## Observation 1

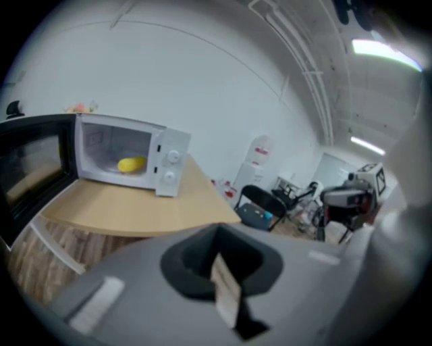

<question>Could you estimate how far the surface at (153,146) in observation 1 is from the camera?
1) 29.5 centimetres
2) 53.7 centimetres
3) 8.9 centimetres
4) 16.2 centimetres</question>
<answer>1) 29.5 centimetres</answer>
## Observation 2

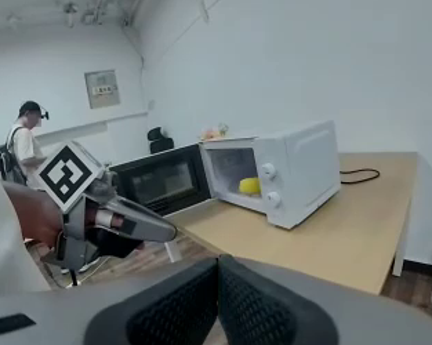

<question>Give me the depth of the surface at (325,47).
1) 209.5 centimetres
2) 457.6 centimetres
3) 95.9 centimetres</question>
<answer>3) 95.9 centimetres</answer>
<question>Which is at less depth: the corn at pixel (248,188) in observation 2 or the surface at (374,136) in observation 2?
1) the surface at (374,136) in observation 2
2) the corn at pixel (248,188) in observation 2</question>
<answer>2) the corn at pixel (248,188) in observation 2</answer>
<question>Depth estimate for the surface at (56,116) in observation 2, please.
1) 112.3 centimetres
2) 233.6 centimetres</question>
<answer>2) 233.6 centimetres</answer>
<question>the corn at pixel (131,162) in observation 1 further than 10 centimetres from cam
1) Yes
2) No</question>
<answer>1) Yes</answer>
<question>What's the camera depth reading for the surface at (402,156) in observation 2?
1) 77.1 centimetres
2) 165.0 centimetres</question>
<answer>1) 77.1 centimetres</answer>
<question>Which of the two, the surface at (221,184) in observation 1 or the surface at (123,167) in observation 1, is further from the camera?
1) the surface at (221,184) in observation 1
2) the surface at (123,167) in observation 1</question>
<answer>1) the surface at (221,184) in observation 1</answer>
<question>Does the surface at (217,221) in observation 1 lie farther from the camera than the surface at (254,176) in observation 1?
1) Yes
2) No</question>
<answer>2) No</answer>
